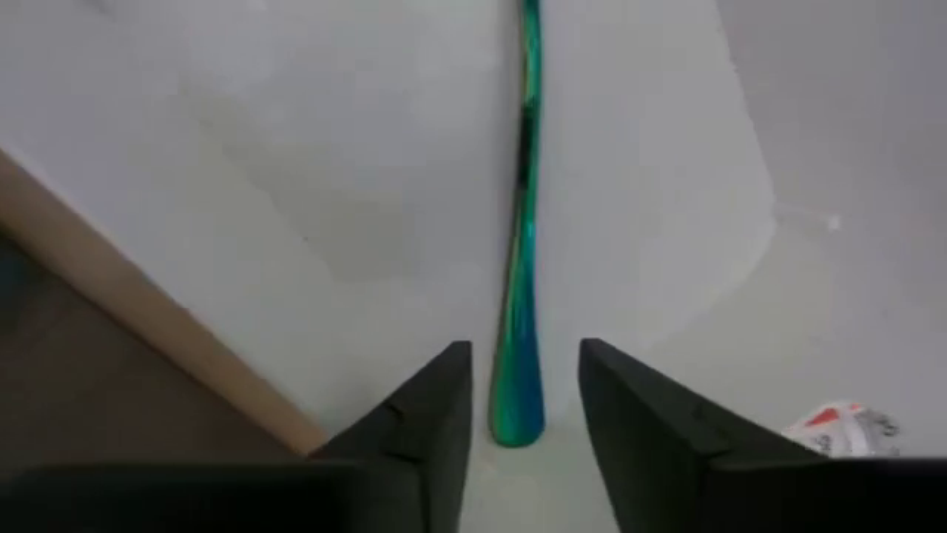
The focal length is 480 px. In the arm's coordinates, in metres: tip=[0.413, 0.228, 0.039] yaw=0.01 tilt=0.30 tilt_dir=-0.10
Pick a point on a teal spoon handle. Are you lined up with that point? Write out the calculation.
Teal spoon handle: at (518, 298)
Spot straight below the gripper: (477, 295)
Gap right in the picture ~ 0.012 m
Gap up in the picture ~ -0.002 m
Picture right, in the arm's axes = (cos(yaw), sin(yaw)) = (cos(0.01), sin(0.01)) = (1.000, 0.010)
Picture up, in the arm's axes = (-sin(yaw), cos(yaw)) = (-0.010, 1.000)
Move = gap right * picture right + gap up * picture up = 0.012 * (1.000, 0.010) + (-0.002) * (-0.010, 1.000) = (0.012, -0.002) m
New position = tip + move = (0.413, 0.228) + (0.012, -0.002) = (0.425, 0.226) m
Length of the move = sqrt(0.012**2 + (-0.002)**2) = 0.012 m
Lined up (within 0.02 m)? 0.012 < 0.02, so yes
